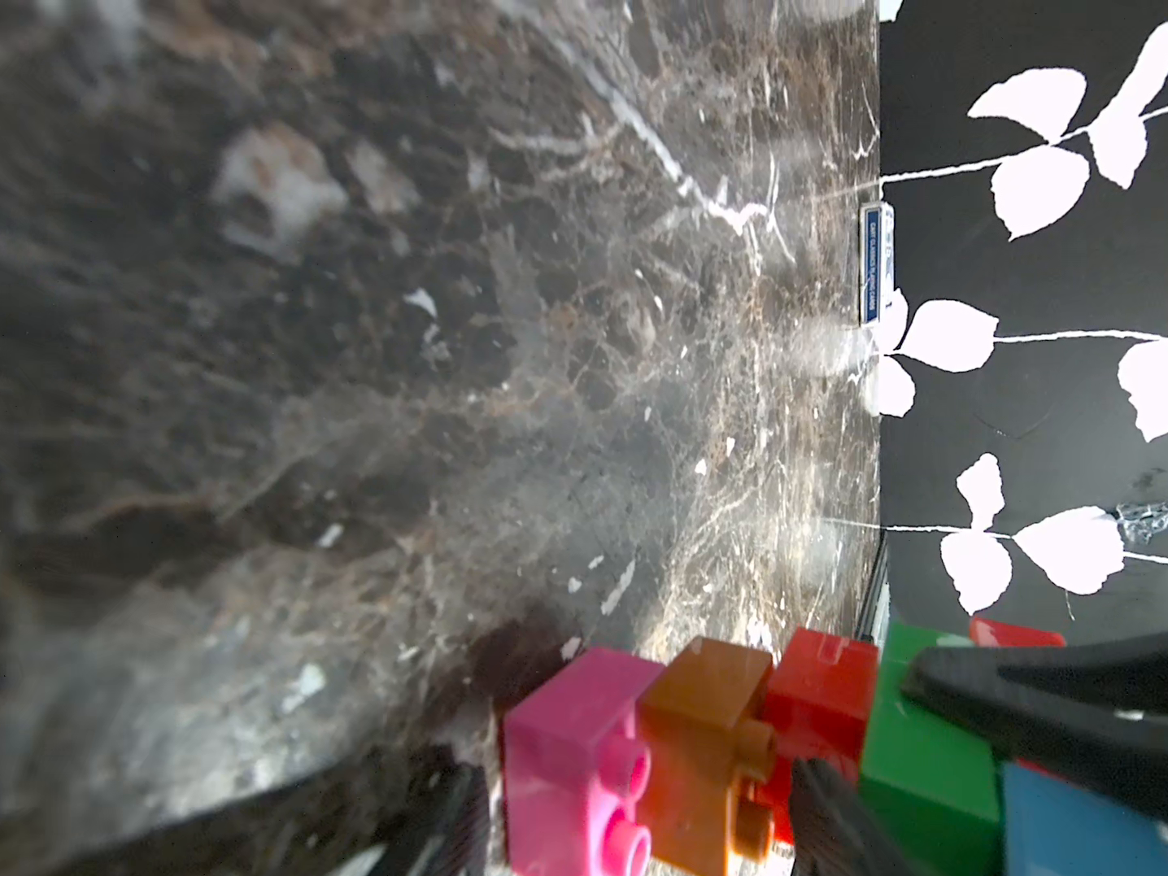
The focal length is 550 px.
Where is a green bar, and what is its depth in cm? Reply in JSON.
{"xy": [928, 767], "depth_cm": 8.8}
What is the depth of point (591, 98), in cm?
12.3
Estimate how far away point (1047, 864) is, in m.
0.072
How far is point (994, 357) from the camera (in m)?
0.619
